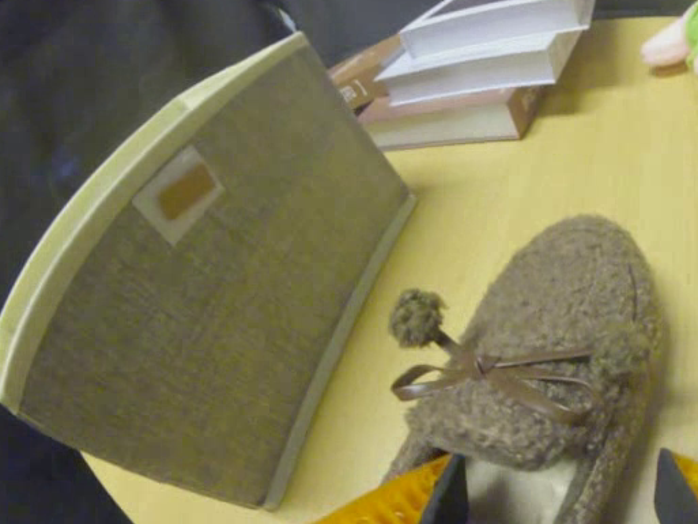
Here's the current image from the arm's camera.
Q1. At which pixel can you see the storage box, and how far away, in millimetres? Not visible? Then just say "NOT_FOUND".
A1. (206,282), 222 mm

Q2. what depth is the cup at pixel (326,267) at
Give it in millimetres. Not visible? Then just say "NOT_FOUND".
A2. NOT_FOUND

